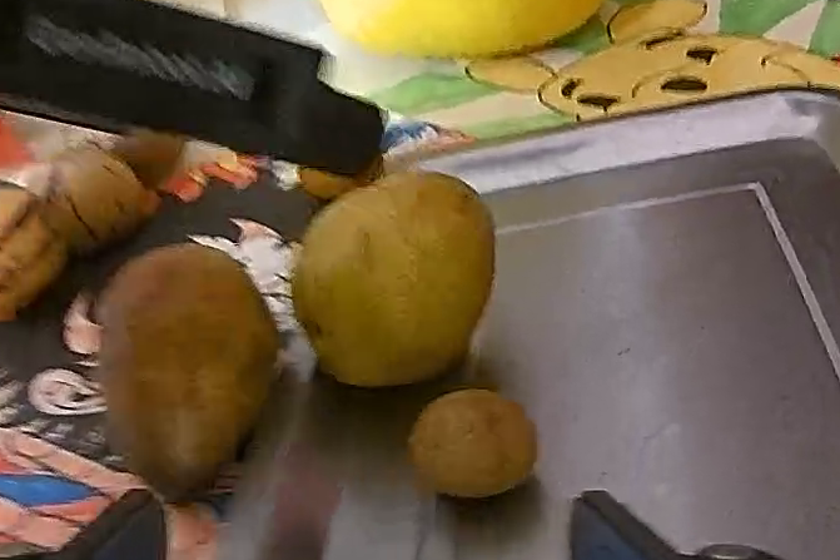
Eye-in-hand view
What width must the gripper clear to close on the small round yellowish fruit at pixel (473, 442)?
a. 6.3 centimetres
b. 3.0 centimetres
b
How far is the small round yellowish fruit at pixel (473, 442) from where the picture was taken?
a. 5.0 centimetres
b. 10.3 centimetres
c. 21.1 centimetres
c
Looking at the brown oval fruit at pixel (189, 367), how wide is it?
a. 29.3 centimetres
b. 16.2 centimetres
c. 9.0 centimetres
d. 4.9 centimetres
d
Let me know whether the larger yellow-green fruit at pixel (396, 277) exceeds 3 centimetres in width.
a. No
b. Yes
b
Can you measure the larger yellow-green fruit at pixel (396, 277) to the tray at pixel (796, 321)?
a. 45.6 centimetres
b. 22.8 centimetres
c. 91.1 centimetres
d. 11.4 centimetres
d
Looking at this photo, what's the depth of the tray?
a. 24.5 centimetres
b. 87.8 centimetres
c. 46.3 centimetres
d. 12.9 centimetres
a
